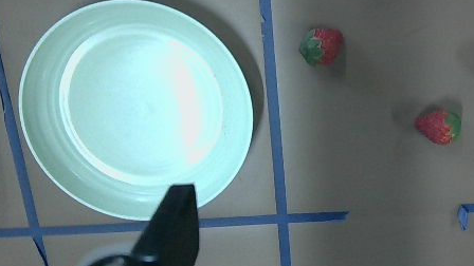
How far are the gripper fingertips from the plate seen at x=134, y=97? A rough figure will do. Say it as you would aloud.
Thirty-two centimetres.
